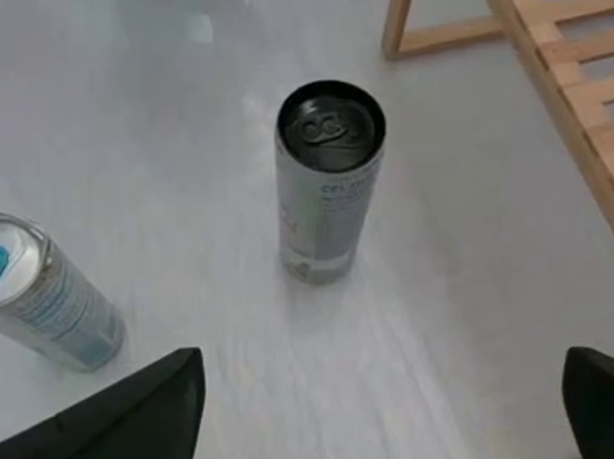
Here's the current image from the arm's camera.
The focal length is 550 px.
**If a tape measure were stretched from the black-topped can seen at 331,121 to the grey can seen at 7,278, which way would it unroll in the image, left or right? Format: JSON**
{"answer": "left"}

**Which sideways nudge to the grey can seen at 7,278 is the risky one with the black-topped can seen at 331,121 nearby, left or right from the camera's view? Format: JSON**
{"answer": "right"}

